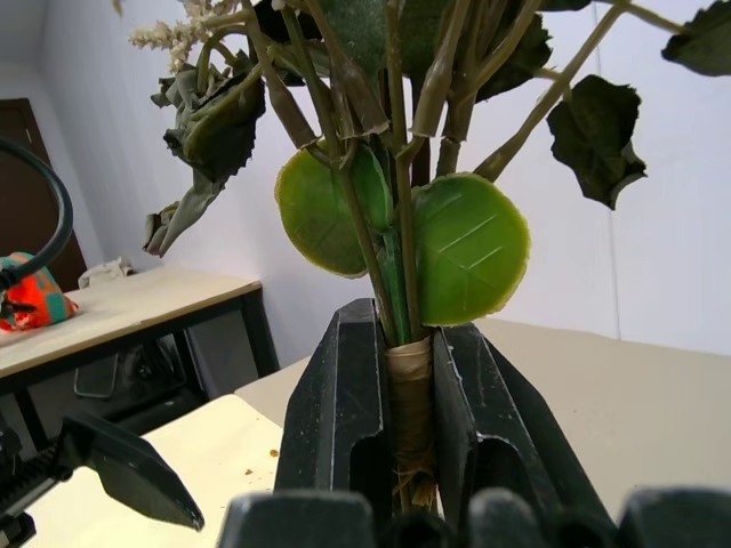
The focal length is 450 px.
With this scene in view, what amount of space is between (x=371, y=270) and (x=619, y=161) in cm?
6.5

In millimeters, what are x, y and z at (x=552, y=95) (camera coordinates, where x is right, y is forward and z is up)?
(39, 92, 36)

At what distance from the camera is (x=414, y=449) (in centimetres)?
8.0

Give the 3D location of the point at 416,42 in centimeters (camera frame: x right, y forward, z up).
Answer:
(0.9, 7.7, 3.9)

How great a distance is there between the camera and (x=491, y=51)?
82mm

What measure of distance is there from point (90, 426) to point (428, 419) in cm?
17.5

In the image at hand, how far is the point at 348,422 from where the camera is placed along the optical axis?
6.1 cm

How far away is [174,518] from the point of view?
16.9 centimetres

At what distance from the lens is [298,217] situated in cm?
8.5

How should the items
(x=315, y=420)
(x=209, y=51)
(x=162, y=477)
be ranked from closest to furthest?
(x=315, y=420) → (x=209, y=51) → (x=162, y=477)

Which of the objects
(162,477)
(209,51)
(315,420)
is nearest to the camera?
(315,420)

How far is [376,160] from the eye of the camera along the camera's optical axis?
8.0cm

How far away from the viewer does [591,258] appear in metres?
0.602

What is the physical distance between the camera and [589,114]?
0.330 ft

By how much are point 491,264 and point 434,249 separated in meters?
0.010

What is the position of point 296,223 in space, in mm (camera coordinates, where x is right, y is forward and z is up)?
(-12, 86, 9)

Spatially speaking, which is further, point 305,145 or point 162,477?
point 162,477

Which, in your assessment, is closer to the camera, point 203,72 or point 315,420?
point 315,420

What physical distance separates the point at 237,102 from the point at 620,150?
0.086 meters

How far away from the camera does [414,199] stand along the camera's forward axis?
0.080 meters

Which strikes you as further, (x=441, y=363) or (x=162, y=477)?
(x=162, y=477)

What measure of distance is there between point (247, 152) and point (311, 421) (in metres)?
0.070

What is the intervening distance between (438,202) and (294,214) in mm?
27
